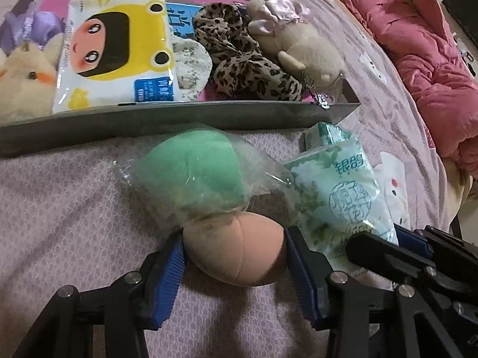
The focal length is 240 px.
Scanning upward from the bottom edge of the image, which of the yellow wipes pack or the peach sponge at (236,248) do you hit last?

the yellow wipes pack

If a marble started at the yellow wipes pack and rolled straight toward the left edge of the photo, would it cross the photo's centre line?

no

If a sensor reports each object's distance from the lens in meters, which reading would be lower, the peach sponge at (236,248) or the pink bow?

the peach sponge

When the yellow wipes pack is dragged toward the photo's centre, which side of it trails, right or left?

left

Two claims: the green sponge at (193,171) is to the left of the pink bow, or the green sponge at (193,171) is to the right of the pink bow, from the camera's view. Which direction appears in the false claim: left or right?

right

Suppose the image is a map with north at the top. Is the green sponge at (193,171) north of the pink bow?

no

